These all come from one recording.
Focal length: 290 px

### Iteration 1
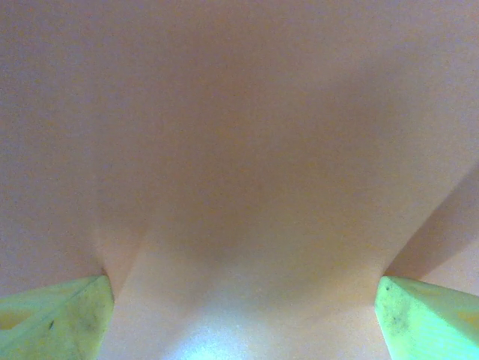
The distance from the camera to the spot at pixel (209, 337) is 10 cm.

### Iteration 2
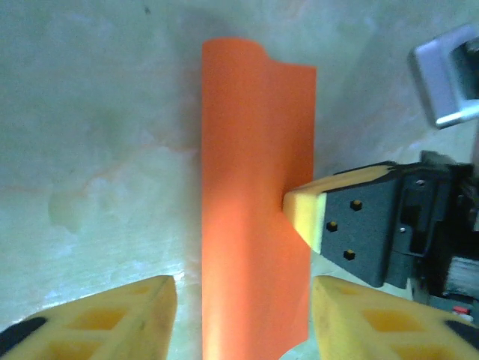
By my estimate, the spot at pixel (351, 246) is 15 cm from the camera.
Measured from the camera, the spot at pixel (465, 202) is 13 cm away.
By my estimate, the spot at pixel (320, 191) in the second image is 16 cm from the camera.
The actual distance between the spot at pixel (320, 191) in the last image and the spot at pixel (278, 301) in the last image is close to 8 cm.

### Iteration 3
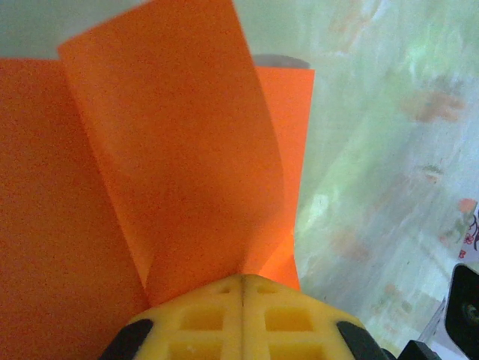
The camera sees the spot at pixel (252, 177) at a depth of 8 cm.

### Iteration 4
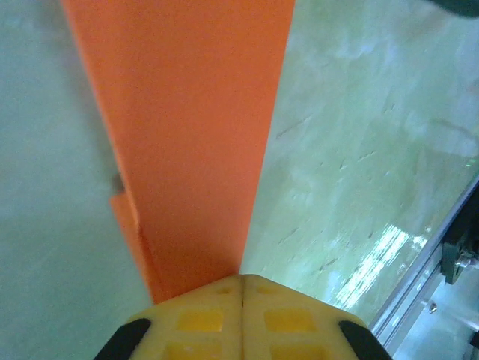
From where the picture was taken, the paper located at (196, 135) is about 7 cm away.
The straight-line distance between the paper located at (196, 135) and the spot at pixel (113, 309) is 5 cm.
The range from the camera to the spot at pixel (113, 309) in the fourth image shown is 7 cm.
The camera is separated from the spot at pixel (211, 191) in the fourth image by 8 cm.
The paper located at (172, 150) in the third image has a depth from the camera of 6 cm.
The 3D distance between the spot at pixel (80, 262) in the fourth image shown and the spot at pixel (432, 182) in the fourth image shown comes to 20 cm.
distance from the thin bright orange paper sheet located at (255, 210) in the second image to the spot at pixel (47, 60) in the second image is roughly 12 cm
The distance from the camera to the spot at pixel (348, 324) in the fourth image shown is 6 cm.
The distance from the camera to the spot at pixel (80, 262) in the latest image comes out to 6 cm.
